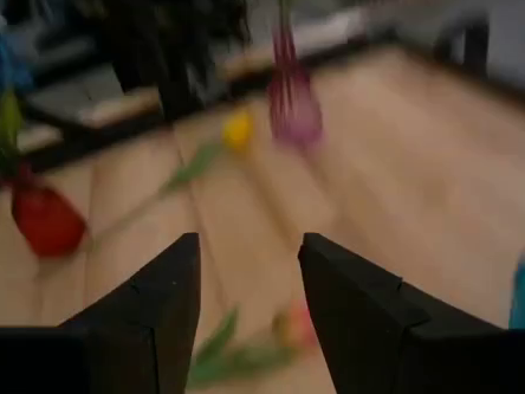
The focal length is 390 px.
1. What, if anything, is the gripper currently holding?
The gripper does not appear to be holding anything.
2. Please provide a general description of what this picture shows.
The blurry picture shows a black gripper with two open fingers above a light wooden surface, on which there are loose tulip-like flowers, a red vase-like object and a pink vase-like object.
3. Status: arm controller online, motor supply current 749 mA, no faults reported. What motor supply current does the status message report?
The reported motor supply current is 749 mA.
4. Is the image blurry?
Yes, it is blurry.
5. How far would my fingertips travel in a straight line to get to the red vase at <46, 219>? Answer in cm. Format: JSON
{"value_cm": 37.2}
